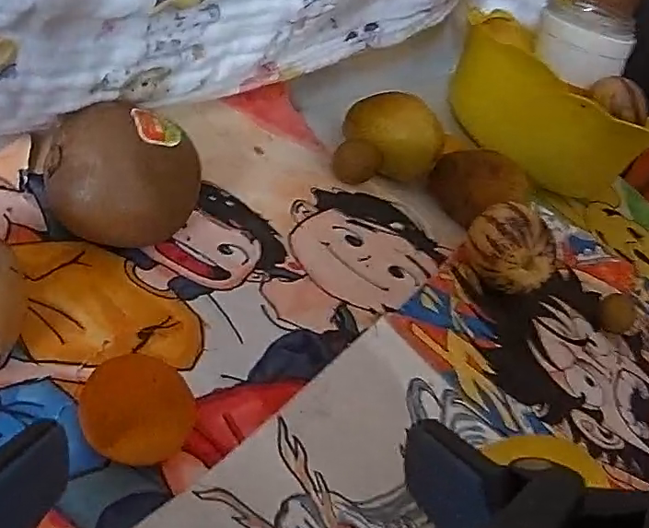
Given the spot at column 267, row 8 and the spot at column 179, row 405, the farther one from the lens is the spot at column 267, row 8.
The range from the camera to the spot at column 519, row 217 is thirty-six centimetres.
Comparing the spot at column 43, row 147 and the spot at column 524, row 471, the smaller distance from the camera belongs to the spot at column 524, row 471.
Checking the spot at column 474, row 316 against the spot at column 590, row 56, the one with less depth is the spot at column 474, row 316.
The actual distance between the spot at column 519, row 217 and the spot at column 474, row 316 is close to six centimetres.
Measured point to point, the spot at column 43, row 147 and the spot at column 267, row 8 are eleven centimetres apart.
